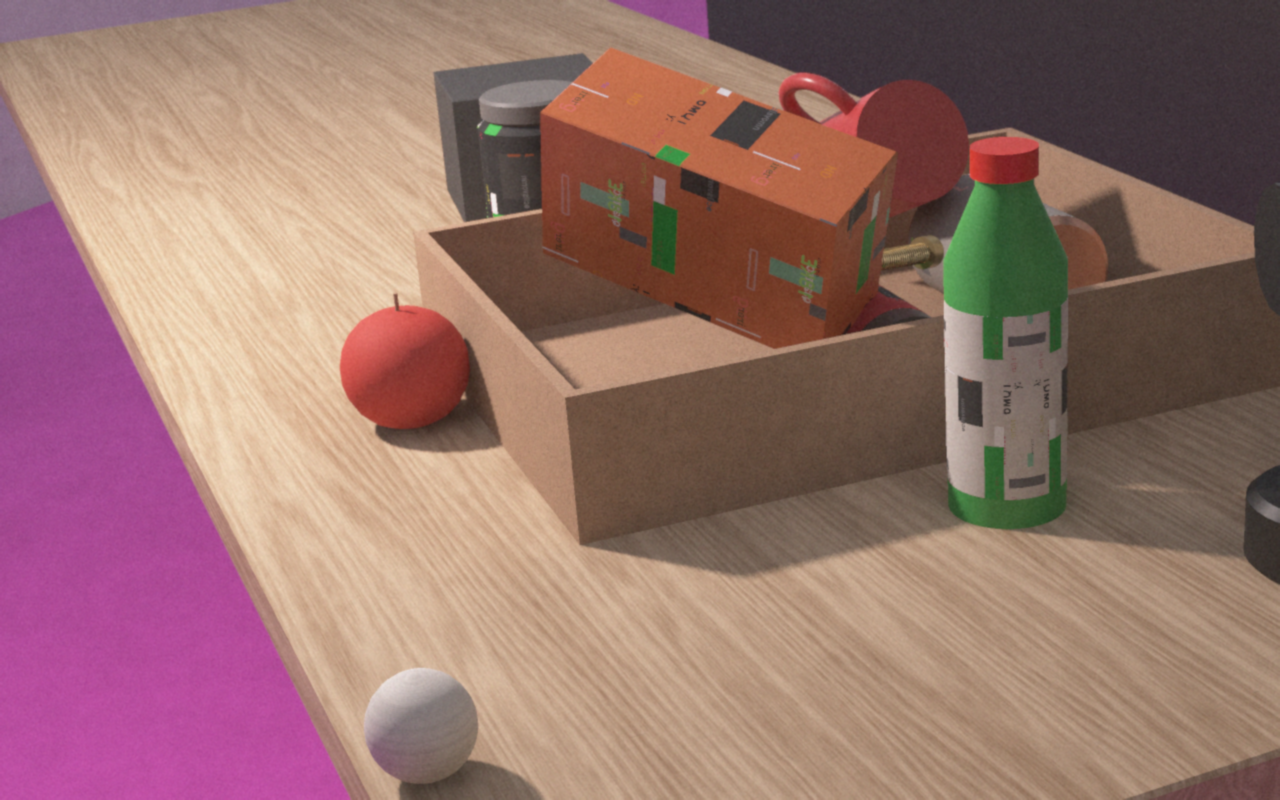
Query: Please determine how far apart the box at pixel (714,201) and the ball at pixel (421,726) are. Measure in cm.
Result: 34.5 cm
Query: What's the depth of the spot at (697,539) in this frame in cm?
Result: 90.4 cm
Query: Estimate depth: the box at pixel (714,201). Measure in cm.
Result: 94.8 cm
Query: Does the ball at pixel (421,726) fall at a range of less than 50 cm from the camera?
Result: Nope
